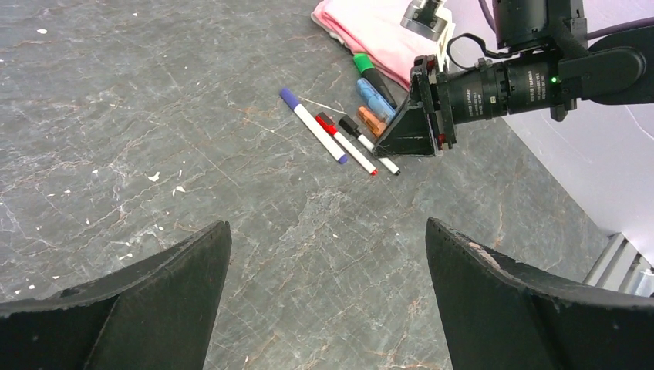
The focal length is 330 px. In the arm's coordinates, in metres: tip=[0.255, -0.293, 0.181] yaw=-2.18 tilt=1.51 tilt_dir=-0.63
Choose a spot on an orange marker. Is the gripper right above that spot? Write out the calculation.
Orange marker: pixel (375, 125)
Where the gripper would land: (251, 319)
Error right in the picture ~ 0.129 m
Error up in the picture ~ 0.259 m
Picture right, in the arm's axes = (cos(yaw), sin(yaw)) = (cos(-2.18), sin(-2.18)) = (-0.572, -0.820)
Picture up, in the arm's axes = (-sin(yaw), cos(yaw)) = (0.820, -0.572)
Move = error right * picture right + error up * picture up = 0.129 * (-0.572, -0.820) + 0.259 * (0.820, -0.572) = (0.139, -0.254) m
Target = tip + move = (0.255, -0.293) + (0.139, -0.254) = (0.394, -0.547) m
Distance to move = sqrt(0.139**2 + (-0.254)**2) = 0.290 m
Lined up (within 0.02 m)? 0.290 >= 0.02, so no
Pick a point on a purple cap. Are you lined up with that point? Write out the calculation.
Purple cap: pixel (287, 95)
Where the gripper would land: (251, 319)
Error right in the picture ~ 0.006 m
Error up in the picture ~ 0.266 m
Picture right, in the arm's axes = (cos(yaw), sin(yaw)) = (cos(-2.18), sin(-2.18)) = (-0.572, -0.820)
Picture up, in the arm's axes = (-sin(yaw), cos(yaw)) = (0.820, -0.572)
Move = error right * picture right + error up * picture up = 0.006 * (-0.572, -0.820) + 0.266 * (0.820, -0.572) = (0.215, -0.157) m
Target = tip + move = (0.255, -0.293) + (0.215, -0.157) = (0.470, -0.450) m
Distance to move = sqrt(0.215**2 + (-0.157)**2) = 0.266 m
Lined up (within 0.02 m)? 0.266 >= 0.02, so no
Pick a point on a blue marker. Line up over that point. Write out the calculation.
Blue marker: pixel (378, 104)
Where the gripper would land: (251, 319)
Error right in the picture ~ 0.132 m
Error up in the picture ~ 0.293 m
Picture right, in the arm's axes = (cos(yaw), sin(yaw)) = (cos(-2.18), sin(-2.18)) = (-0.572, -0.820)
Picture up, in the arm's axes = (-sin(yaw), cos(yaw)) = (0.820, -0.572)
Move = error right * picture right + error up * picture up = 0.132 * (-0.572, -0.820) + 0.293 * (0.820, -0.572) = (0.165, -0.276) m
Target = tip + move = (0.255, -0.293) + (0.165, -0.276) = (0.420, -0.569) m
Distance to move = sqrt(0.165**2 + (-0.276)**2) = 0.322 m
Lined up already (within 0.02 m)? 0.322 >= 0.02, so no
